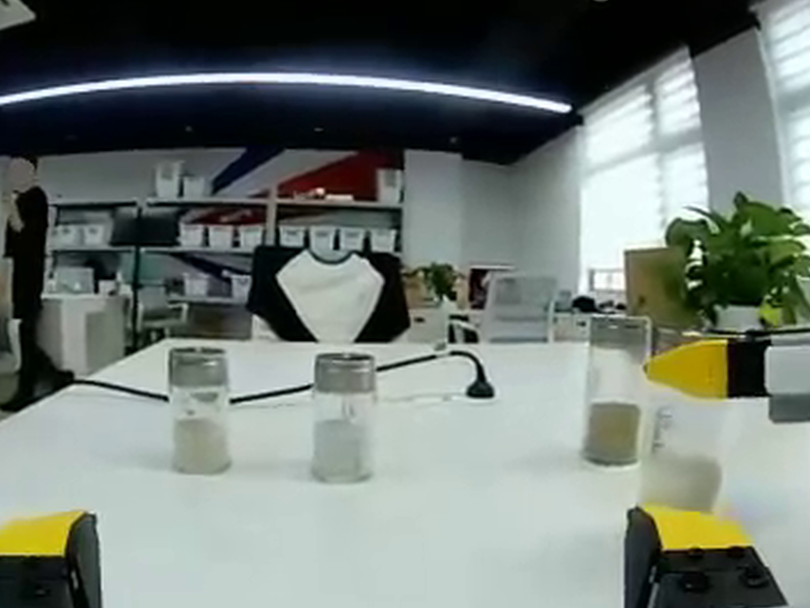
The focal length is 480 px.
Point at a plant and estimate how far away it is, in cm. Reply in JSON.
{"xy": [751, 258], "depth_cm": 70.0}
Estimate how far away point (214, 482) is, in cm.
30.8
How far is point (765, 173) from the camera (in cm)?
192.1
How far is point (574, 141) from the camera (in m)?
4.112
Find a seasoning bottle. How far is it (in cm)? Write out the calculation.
Position in the image: (343, 372)
Edge pixels: (313, 418), (372, 418)
Size in the image = 372 - 313 = 59 px
Actual size ≈ 4.1 cm
Distance = focal length × actual size / size in the image = 480 × 4.1 / 59 = 33.4 cm
